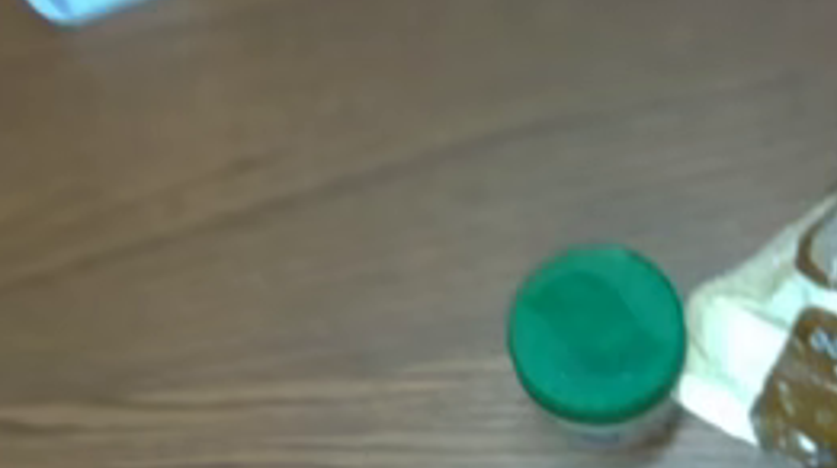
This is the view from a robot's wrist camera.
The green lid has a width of 2.5 in.
